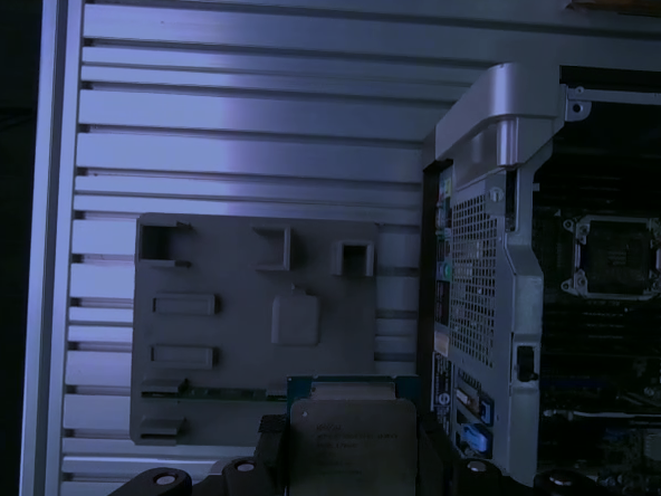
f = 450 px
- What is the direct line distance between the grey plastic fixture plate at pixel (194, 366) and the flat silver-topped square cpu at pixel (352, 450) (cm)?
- 27.2 centimeters
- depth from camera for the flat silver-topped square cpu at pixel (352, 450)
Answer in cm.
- 14.5 centimeters
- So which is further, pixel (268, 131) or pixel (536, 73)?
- pixel (268, 131)
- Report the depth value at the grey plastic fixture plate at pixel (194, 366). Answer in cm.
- 38.3 centimeters
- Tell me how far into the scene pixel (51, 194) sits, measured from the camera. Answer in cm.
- 40.3 centimeters
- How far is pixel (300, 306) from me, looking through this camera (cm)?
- 26.2 centimeters
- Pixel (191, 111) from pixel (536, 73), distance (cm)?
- 29.3 centimeters
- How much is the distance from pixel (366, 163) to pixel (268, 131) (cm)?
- 9.6 centimeters
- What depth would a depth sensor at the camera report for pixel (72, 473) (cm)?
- 39.4 centimeters
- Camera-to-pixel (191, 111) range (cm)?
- 41.0 centimeters
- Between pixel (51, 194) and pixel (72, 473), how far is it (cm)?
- 25.6 centimeters
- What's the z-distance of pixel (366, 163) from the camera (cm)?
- 41.6 centimeters
